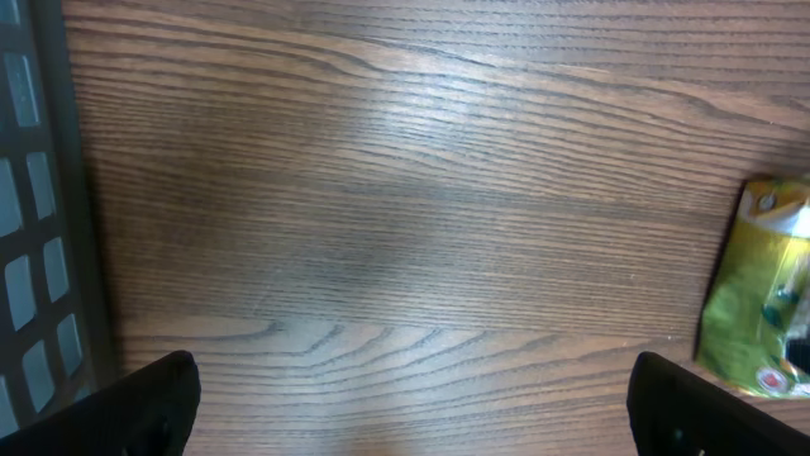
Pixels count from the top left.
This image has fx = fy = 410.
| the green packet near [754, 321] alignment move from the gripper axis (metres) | 0.220 right, then 0.093 down |
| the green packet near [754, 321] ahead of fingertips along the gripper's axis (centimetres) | 13.5 |
